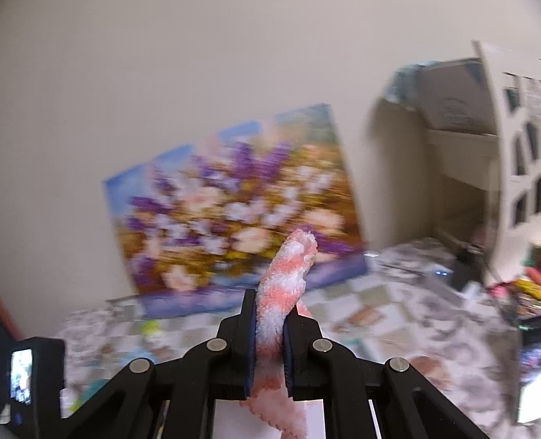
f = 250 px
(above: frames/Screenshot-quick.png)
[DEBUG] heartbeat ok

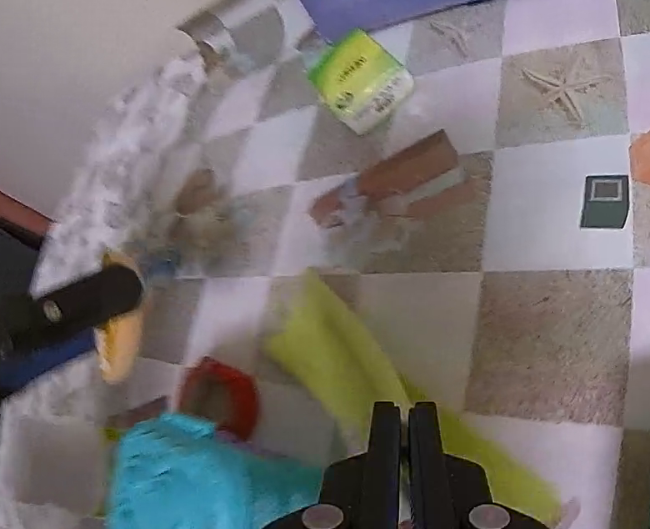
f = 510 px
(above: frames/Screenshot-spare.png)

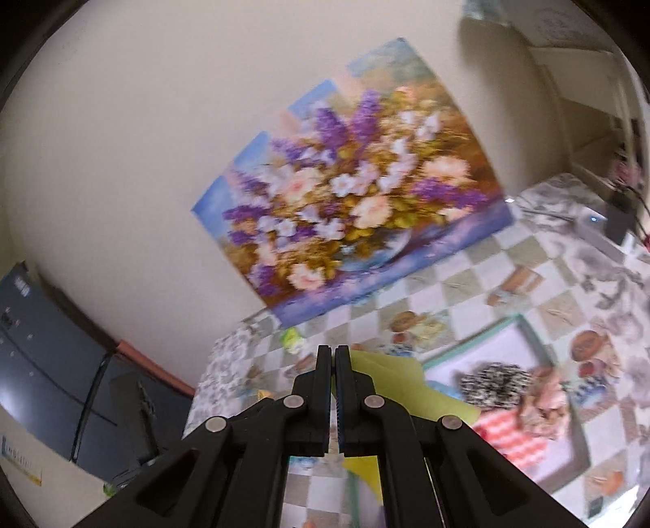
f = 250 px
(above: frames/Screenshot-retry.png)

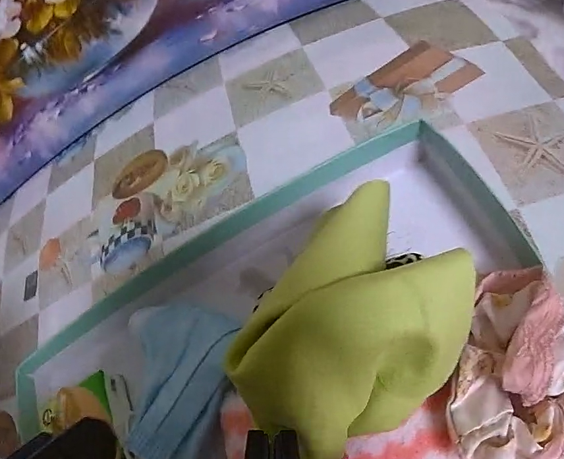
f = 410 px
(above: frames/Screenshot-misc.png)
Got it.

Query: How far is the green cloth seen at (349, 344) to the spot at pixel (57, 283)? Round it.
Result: 26 cm
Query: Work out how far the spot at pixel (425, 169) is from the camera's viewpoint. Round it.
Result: 21 cm
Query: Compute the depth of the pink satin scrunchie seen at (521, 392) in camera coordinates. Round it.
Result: 11 cm
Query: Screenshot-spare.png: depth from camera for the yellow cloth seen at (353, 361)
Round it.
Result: 23 cm
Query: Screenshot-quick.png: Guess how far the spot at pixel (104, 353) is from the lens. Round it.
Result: 48 cm
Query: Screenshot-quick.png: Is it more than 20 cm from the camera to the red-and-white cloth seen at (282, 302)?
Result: no
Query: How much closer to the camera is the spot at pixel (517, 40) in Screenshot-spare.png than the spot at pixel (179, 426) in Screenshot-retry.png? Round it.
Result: 105 cm
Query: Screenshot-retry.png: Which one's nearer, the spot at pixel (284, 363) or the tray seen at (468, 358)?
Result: the tray seen at (468, 358)
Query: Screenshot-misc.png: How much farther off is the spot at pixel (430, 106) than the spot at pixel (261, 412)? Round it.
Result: 11 cm
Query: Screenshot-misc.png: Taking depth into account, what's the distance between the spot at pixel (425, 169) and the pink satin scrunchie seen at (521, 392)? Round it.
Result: 13 cm
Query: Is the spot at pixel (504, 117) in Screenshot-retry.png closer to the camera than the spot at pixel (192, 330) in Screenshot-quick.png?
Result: yes
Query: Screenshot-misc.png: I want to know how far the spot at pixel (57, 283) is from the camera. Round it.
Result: 28 cm
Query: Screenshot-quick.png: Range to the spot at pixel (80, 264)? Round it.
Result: 66 cm
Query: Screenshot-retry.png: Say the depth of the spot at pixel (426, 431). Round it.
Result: 7 cm
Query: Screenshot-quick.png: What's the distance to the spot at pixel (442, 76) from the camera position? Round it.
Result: 33 cm
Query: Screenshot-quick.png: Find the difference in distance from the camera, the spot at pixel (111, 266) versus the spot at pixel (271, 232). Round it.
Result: 12 cm
